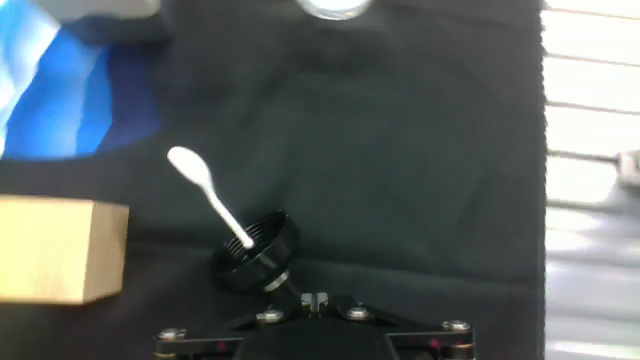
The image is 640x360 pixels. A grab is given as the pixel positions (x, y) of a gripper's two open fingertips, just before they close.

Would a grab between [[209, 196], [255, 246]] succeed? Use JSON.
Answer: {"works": false, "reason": "too_narrow"}

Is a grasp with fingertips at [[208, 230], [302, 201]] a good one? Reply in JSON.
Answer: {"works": true}

